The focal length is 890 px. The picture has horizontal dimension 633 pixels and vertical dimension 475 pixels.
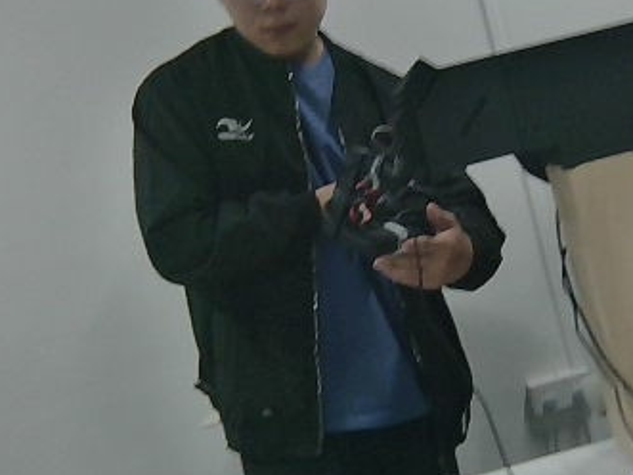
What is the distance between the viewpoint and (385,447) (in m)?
1.47

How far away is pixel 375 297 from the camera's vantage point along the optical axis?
4.686ft

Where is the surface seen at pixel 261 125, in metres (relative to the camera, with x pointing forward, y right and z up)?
(1.396, -0.085, 0.174)

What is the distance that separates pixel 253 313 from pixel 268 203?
7.12 inches

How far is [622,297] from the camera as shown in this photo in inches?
40.75

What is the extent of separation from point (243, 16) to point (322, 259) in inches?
15.28

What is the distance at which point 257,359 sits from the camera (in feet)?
4.69

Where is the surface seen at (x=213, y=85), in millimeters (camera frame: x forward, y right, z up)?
(1400, -158, 236)

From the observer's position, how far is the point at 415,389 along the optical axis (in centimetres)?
145.1

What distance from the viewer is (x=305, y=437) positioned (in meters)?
1.44

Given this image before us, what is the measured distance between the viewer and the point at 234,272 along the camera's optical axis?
1373 mm

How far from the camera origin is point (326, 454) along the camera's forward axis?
4.784 ft

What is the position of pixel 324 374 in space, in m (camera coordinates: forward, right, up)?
(1.432, 0.013, -0.220)

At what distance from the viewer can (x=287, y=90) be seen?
1408 mm
